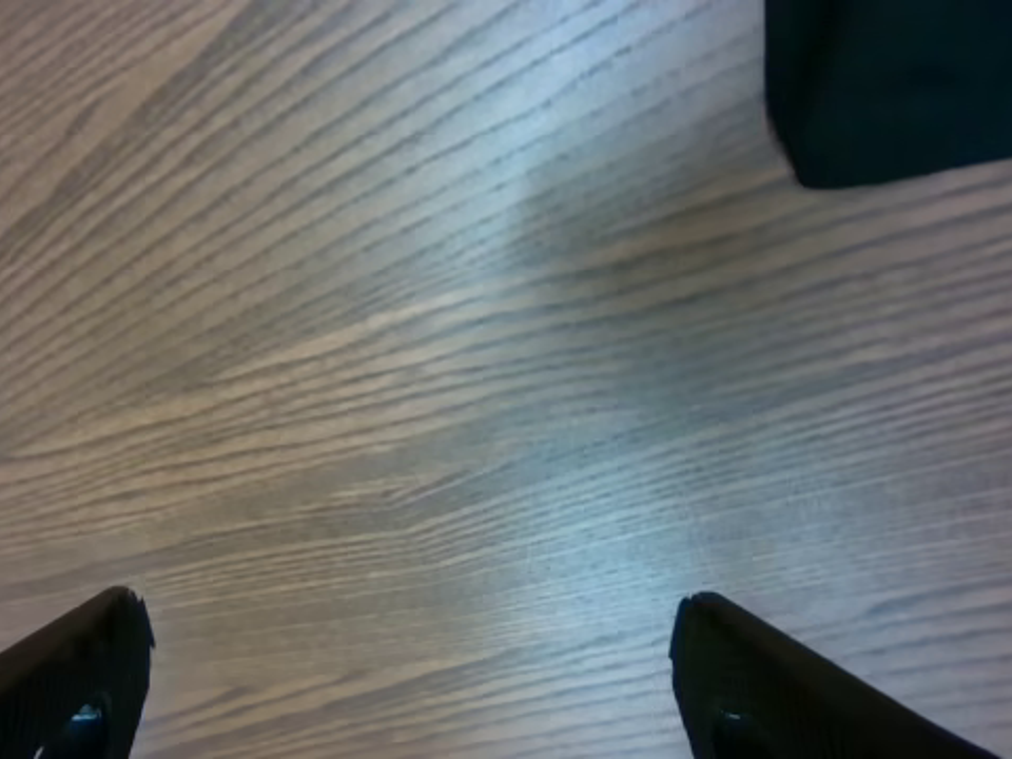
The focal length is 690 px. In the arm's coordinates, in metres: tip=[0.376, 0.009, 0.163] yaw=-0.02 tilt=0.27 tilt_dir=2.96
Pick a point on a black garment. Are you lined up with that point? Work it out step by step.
Black garment: at (918, 85)
Going straight down, the gripper lands at: (535, 301)
Offset right in the picture ≈ 0.098 m
Offset up in the picture ≈ 0.073 m
Picture right, in the arm's axes = (cos(yaw), sin(yaw)) = (cos(-0.02), sin(-0.02)) = (1.000, -0.020)
Picture up, in the arm's axes = (-sin(yaw), cos(yaw)) = (0.020, 1.000)
Move = offset right * picture right + offset up * picture up = 0.098 * (1.000, -0.020) + 0.073 * (0.020, 1.000) = (0.099, 0.071) m
Goal = tip + move = (0.376, 0.009) + (0.099, 0.071) = (0.475, 0.080) m
Distance to move = sqrt(0.099^2 + 0.071^2) = 0.122 m
Lined up (within 0.02 m)? 0.122 >= 0.02, so no
